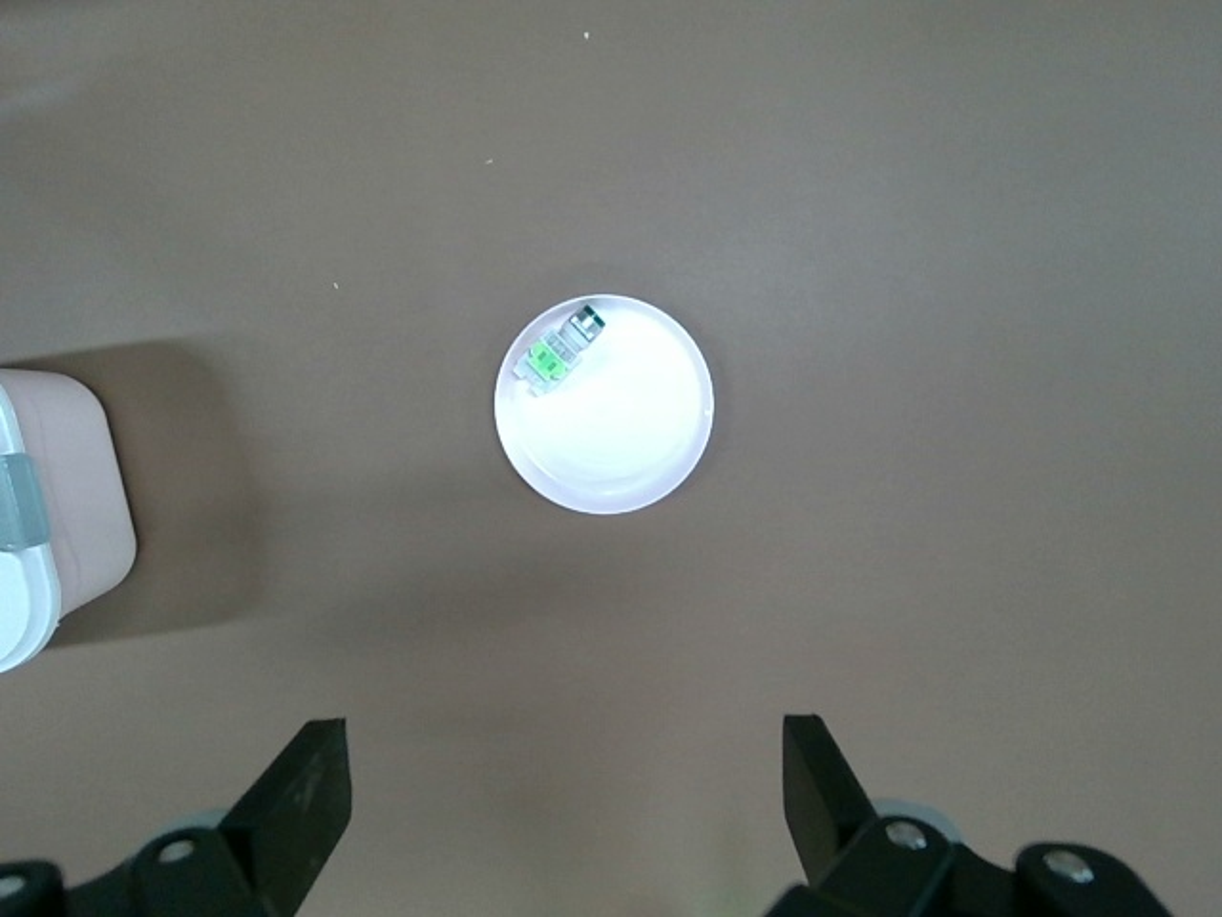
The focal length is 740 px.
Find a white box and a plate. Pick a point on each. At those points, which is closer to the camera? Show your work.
White box: pixel (65, 516), depth ≈ 55.3 cm
Plate: pixel (604, 444), depth ≈ 64.3 cm
Compare the depths: 55.3 < 64.3
Closer: white box
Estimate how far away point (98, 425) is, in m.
0.622
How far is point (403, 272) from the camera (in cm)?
62.8
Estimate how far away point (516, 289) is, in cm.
62.9
